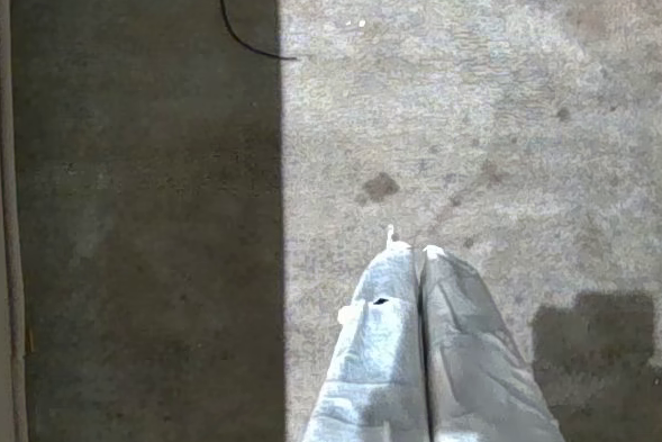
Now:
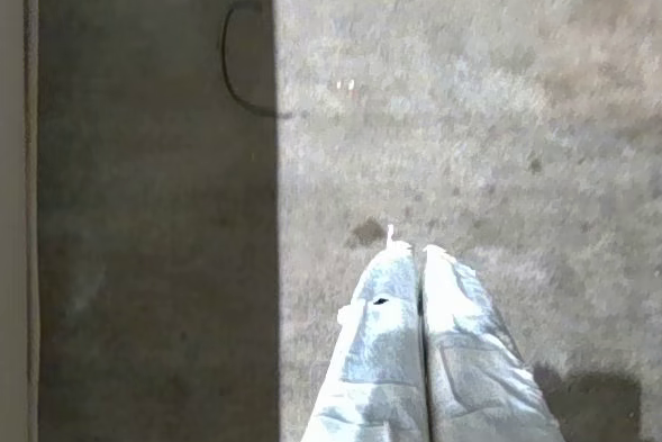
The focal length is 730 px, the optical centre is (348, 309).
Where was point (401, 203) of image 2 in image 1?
[416, 155]
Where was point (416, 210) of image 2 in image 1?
[431, 163]
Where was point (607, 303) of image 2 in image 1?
[635, 264]
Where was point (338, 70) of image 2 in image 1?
[348, 6]
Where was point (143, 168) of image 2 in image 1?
[136, 116]
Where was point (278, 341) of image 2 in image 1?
[283, 302]
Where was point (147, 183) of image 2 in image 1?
[141, 133]
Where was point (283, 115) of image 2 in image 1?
[288, 57]
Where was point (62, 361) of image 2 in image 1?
[56, 323]
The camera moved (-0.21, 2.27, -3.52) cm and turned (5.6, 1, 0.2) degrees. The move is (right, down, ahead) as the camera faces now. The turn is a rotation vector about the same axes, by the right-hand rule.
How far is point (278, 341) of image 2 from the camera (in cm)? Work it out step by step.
Match in image 1: (283, 302)
Lens distortion: small
Without the rotation = (283, 302) rotated by (-5.6, -1, -0.2) degrees = (270, 374)
Shift in y = 374 − 341 = 33 px
Pixels from centre = 374 − 309 = 65 px
Depth = (focal length × move down − pixels from centre × move ahead) / shift = (730 × 2.27 − 65 × (-3.52)) / 33 = (1657.1 − (-228.8)) / 33 = 1885.9 / 33 = 57.1 cm
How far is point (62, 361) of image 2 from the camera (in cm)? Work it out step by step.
Match in image 1: (56, 323)
Lens distortion: small
Without the rotation = (56, 323) rotated by (-5.6, -1, -0.2) degrees = (39, 396)
Shift in y = 396 − 361 = 35 px
Pixels from centre = 396 − 309 = 87 px
Depth = (focal length × move down − pixels from centre × move ahead) / shift = (730 × 2.27 − 87 × (-3.52)) / 35 = (1657.1 − (-306.24)) / 35 = 1963.34 / 35 = 56.1 cm
